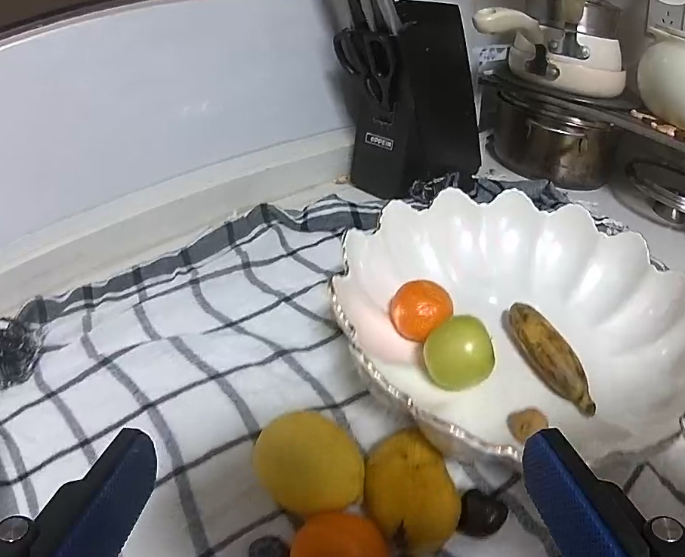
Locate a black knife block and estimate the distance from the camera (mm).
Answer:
[413,91], 461 mm

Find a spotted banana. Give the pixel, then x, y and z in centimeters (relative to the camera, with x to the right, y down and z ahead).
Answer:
(549, 348), at (14.3, 4.7, 29.7)

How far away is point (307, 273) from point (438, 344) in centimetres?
17.4

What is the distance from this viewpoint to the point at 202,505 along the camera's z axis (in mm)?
240

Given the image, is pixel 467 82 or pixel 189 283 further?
pixel 467 82

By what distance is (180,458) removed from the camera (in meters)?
0.266

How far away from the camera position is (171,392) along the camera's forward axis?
31.1cm

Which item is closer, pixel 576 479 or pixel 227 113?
pixel 576 479

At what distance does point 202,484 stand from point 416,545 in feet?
0.435

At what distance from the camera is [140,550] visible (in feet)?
0.695

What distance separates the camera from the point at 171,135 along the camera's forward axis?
17.57 inches

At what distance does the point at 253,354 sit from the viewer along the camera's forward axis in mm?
341

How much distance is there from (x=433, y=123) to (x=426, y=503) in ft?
1.368

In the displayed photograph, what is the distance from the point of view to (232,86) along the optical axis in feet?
1.519

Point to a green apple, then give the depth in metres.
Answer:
[456, 353], 0.280 metres

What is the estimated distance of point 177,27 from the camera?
39.0 cm

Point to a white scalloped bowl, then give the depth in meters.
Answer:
[595, 272], 0.374 meters

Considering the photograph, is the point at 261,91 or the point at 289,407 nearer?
the point at 289,407

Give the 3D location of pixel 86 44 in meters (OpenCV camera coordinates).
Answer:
(-0.234, -0.218, 0.342)

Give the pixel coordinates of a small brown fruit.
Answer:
(529, 422)

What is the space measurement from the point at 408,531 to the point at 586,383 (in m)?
0.166

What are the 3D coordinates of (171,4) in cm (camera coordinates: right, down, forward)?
(-16.4, -26.8, 37.4)
